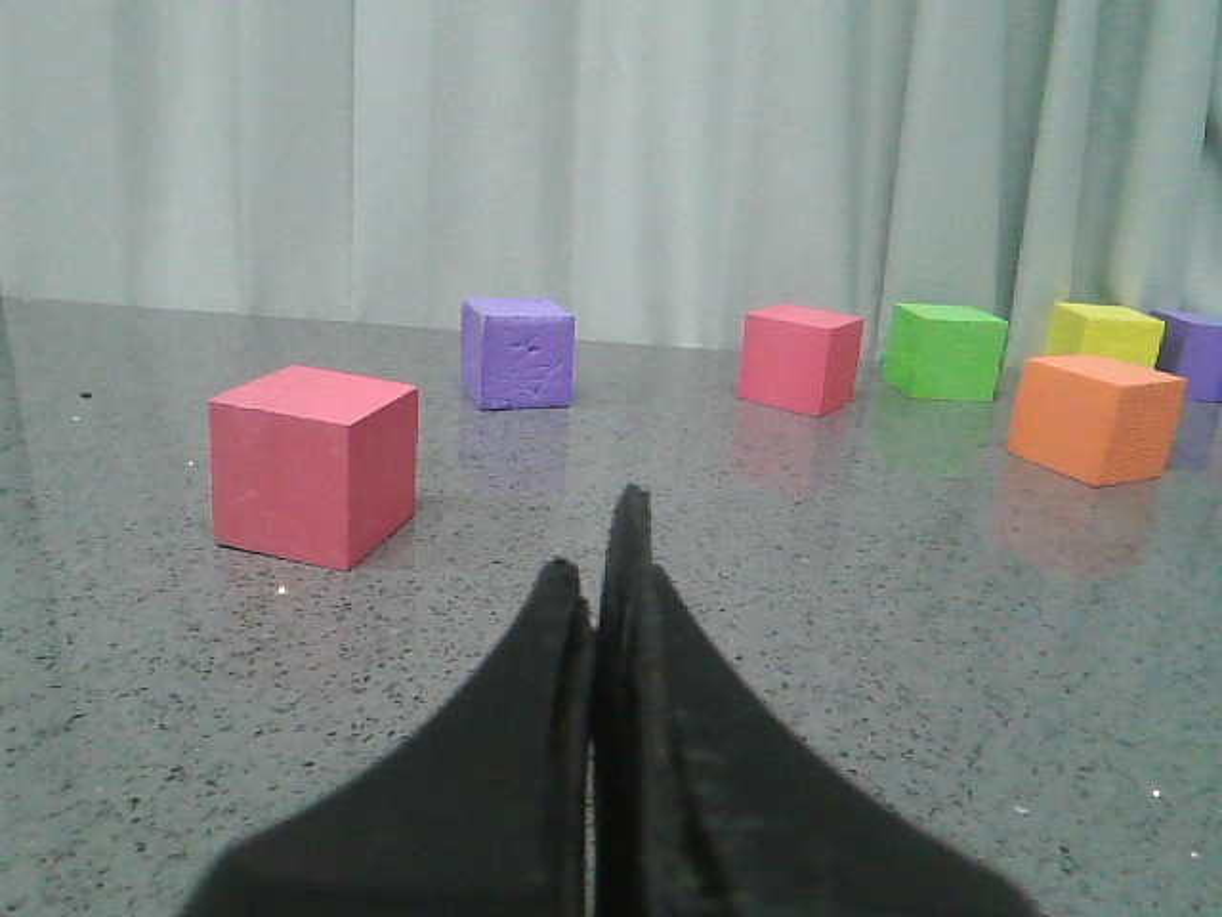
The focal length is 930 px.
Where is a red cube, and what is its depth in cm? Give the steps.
Position in the image: (312, 444)
Endpoints: (212, 468), (415, 468)
Apparent size = 415 − 212 = 203 px
True size ≈ 8.0 cm
Depth = focal length × true size / apparent size = 930 × 8.0 / 203 = 36.7 cm
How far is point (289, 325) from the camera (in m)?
0.764
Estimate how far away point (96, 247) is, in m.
0.782
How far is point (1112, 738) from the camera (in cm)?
29.8
